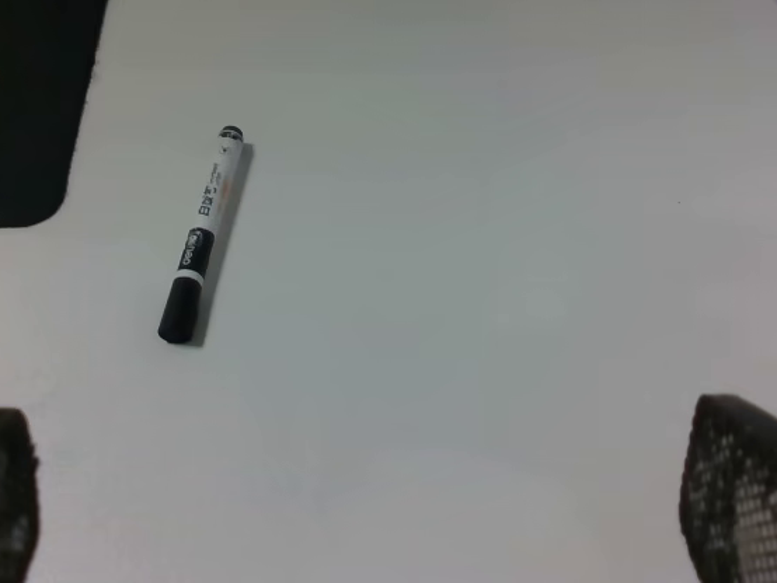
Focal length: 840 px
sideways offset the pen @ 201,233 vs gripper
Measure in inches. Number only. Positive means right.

-2.7

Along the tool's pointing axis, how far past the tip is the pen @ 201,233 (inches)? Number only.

12.4

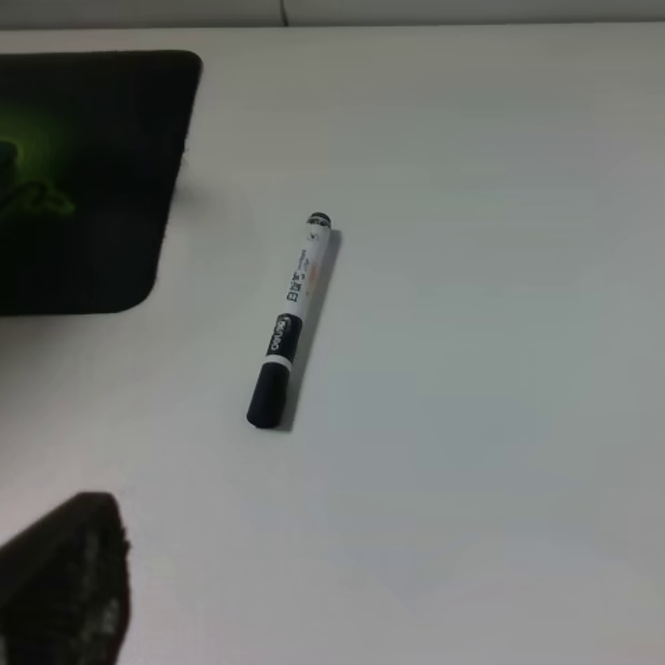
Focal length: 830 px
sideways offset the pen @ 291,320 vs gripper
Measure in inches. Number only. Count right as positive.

-2.7

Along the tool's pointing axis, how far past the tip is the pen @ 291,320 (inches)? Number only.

12.3

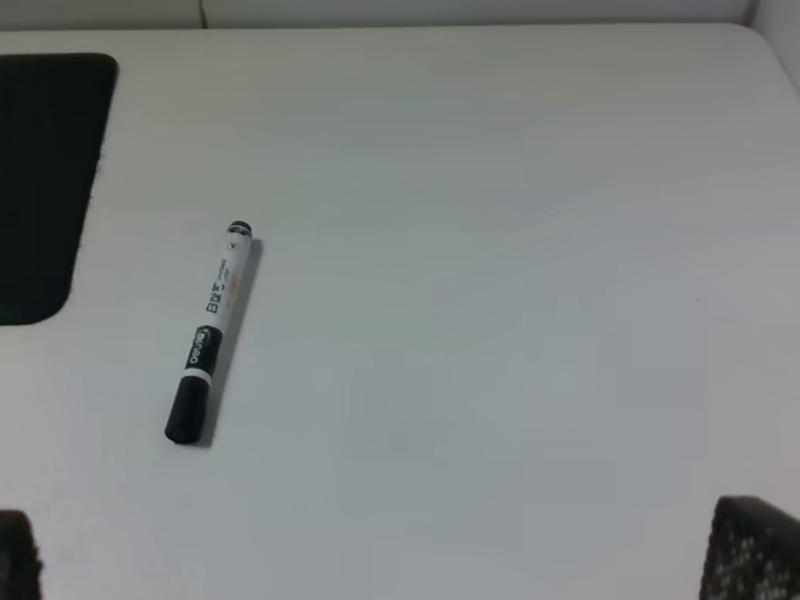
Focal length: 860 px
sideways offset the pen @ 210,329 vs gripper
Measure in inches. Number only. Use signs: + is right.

-2.7

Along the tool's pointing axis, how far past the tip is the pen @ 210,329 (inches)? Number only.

12.4

